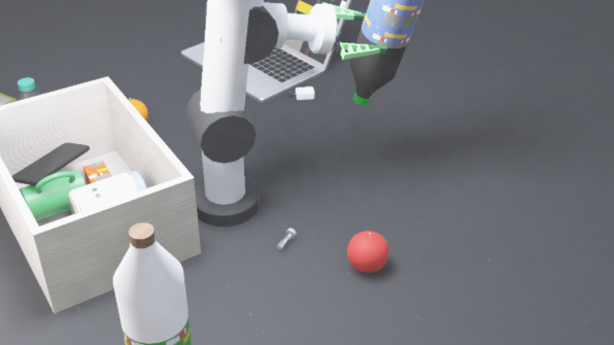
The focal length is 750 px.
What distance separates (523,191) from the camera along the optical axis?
149.7 centimetres

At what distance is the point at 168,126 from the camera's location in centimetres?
166.3

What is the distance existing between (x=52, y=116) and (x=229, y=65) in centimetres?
43.5

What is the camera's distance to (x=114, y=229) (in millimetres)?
1210

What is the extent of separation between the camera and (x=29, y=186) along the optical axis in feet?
4.53

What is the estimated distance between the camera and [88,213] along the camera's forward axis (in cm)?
117.0

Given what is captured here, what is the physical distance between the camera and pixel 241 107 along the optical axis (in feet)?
4.25

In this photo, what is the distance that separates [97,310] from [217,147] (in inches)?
13.00

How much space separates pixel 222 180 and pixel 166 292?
0.44 meters

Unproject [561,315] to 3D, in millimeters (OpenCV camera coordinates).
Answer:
(422, 237, 1238)

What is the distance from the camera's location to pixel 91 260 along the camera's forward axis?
47.92 inches

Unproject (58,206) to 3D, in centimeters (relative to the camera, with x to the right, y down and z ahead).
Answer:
(-45.1, 6.1, 138.8)

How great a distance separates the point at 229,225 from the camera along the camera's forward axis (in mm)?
1396

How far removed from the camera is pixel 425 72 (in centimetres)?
186.7

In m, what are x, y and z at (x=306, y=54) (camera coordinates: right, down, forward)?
(-0.001, -0.297, 1.883)
